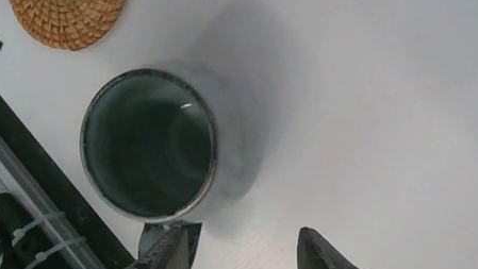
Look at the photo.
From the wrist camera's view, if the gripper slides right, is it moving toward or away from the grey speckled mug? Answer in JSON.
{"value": "away from"}
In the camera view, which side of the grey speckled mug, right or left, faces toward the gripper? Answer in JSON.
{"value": "right"}
